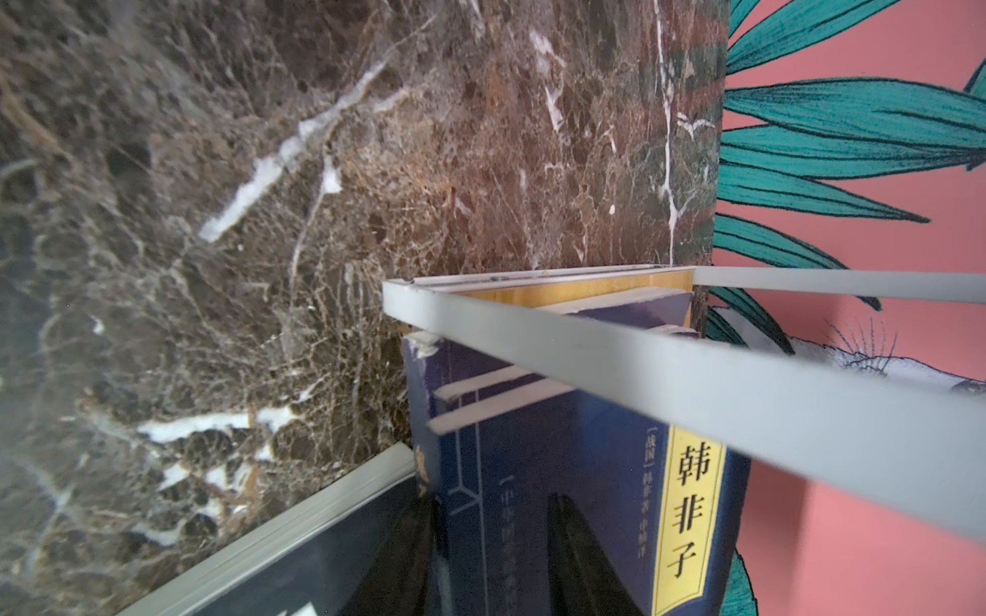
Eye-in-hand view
<question>Relative to the yellow label at 696,456, is a rightward gripper move in the camera view a move toward or away from it?</question>
<answer>toward</answer>
<question>If you cut the picture in two and binned the half without the yellow label at 696,456, which half, left or right, did you bin?</question>
<answer>left</answer>
